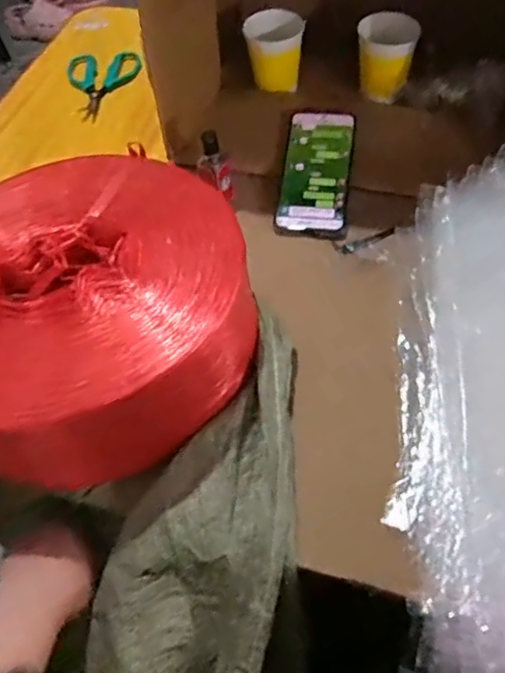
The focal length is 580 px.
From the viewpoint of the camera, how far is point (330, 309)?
589 mm

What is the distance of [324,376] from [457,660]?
0.291 m

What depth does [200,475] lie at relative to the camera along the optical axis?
466 millimetres

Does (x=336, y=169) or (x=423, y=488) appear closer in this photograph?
(x=423, y=488)

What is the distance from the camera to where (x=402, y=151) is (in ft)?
2.393

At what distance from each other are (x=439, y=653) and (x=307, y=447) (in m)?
0.258

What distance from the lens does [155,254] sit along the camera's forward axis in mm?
449

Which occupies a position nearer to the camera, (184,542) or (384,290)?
(184,542)

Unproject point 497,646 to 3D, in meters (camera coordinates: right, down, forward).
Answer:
(0.154, 0.195, 0.365)

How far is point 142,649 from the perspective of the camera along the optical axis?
443 mm

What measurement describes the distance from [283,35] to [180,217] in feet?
1.206

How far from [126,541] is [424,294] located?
31.8 centimetres

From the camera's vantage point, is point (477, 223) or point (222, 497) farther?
point (477, 223)

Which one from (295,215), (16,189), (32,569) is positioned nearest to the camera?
(32,569)

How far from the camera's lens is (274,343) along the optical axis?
508 mm

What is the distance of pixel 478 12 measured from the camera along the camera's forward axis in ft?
1.914

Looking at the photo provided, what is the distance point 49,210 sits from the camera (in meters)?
0.495

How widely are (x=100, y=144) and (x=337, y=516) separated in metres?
0.544

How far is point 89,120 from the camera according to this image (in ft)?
2.567

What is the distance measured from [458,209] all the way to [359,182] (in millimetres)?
277

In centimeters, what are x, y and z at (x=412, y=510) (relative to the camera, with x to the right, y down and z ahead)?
(11.7, 12.6, 42.4)

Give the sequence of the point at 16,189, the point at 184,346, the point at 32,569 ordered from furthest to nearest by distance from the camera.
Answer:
the point at 16,189, the point at 32,569, the point at 184,346

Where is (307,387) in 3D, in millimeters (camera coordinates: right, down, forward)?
(59, 53, 614)
